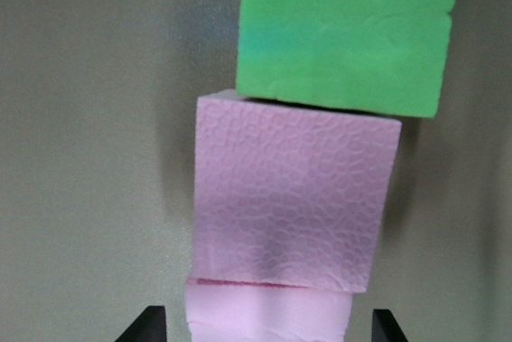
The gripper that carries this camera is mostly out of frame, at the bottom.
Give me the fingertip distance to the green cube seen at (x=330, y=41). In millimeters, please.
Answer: The gap between the jaw tips and the green cube seen at (x=330, y=41) is about 126 mm.
